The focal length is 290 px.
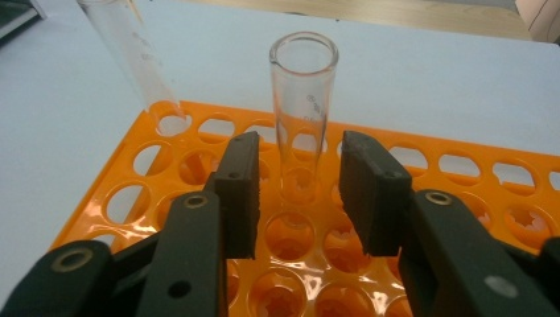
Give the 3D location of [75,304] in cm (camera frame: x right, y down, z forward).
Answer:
(-3.3, 2.4, 4.6)

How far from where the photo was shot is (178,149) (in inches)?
5.23

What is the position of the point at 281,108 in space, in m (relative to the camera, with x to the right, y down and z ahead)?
(0.001, -0.013, 0.075)

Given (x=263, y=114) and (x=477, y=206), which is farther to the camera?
(x=263, y=114)

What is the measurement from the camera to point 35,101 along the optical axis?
0.223 metres

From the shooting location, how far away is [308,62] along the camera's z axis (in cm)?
6.9

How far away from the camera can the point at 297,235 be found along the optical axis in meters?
0.109

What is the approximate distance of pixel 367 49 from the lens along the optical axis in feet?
0.837

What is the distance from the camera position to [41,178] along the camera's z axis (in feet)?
0.596

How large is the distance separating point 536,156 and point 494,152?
18 mm

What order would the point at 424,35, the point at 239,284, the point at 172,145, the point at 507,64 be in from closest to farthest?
the point at 239,284, the point at 172,145, the point at 507,64, the point at 424,35

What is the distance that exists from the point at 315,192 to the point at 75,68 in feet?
0.812

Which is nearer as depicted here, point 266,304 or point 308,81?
point 308,81

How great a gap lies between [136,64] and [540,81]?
0.289 metres

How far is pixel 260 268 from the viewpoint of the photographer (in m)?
0.101

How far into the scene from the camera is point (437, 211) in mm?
66
